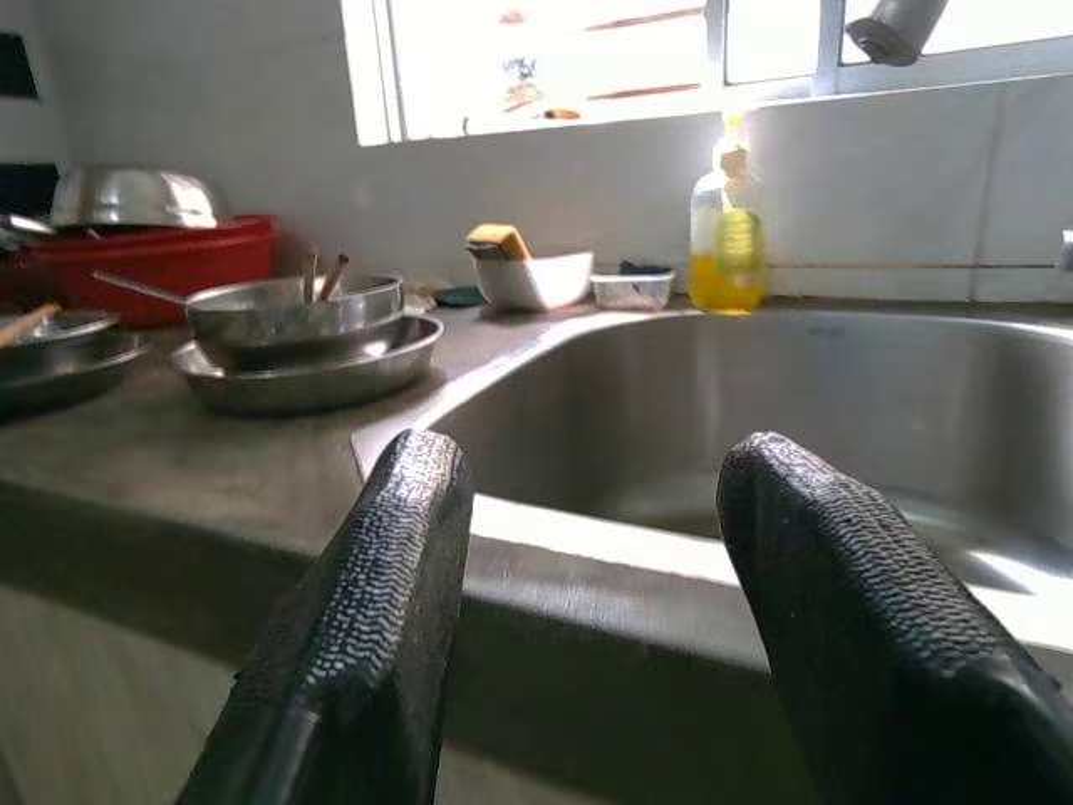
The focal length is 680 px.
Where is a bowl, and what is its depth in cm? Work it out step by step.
Position in the image: (542, 284)
Edge pixels: (480, 288), (589, 279)
Span in pixels = √((589 - 480)² + (288 - 279)²) = 109 px
Real span ≈ 11.3 cm
Depth = focal length · real span / span in pixels = 680 · 11.3 / 109 = 70.5 cm
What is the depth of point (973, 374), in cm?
56.3
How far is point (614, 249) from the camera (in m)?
0.745
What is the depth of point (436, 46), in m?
0.959
